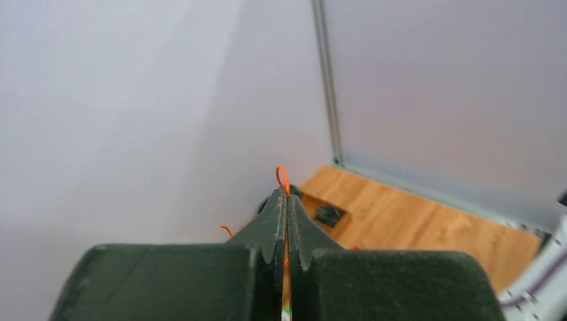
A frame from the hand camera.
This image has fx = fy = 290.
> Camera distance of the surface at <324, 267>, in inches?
1.4 in.
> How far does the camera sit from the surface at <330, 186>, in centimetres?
108.2 cm.
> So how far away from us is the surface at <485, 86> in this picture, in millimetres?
715 mm.
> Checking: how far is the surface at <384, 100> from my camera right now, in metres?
0.931 m.
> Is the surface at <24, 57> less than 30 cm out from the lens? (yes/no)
No.
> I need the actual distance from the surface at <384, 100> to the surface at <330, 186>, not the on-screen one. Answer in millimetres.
360 mm.
